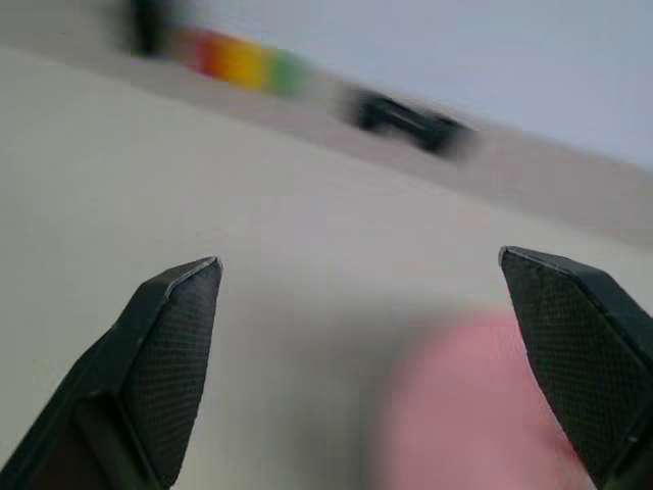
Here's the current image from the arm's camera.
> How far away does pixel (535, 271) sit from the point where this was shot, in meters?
0.086
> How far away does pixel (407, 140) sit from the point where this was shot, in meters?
0.463
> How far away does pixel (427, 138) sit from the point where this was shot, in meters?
0.461
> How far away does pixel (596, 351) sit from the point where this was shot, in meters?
0.066
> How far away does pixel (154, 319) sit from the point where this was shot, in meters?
0.066
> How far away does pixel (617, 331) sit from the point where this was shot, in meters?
0.062
